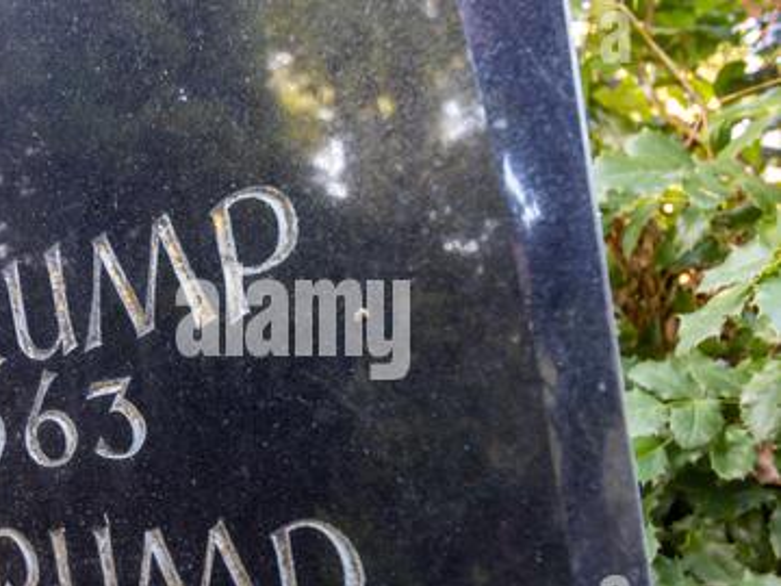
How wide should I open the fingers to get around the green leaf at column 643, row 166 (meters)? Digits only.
0.026

